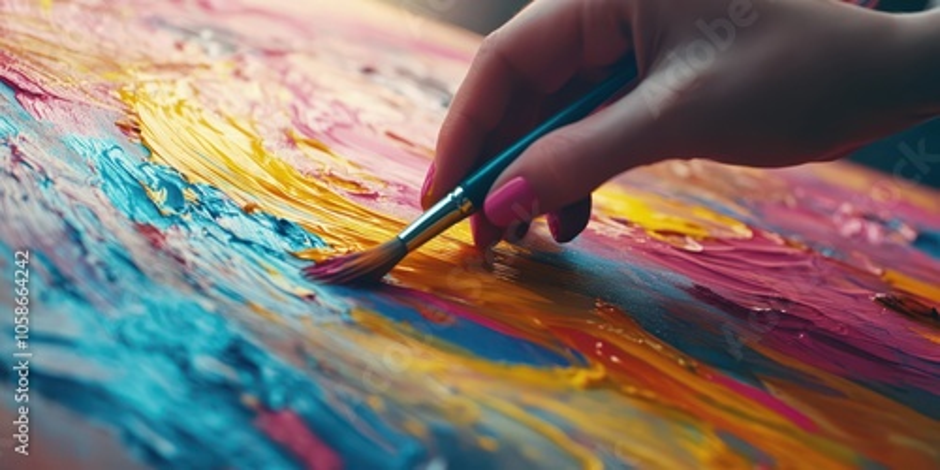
The distance from the camera to the metal ferrule seen at (437,219) is 43.1 cm.
In camera coordinates, the paintbrush seen at (461,196) has a depth of 43.4 cm.
The camera's distance to the brush bristles seen at (360,266) comes out to 40.4 cm.
Seen from the camera, the spot at (645,44) lies further off than the spot at (113,395) by about 9.8 cm.
The vector from the metal ferrule seen at (437,219) to the brush bristles seen at (360,266) has a length of 3.7 cm.
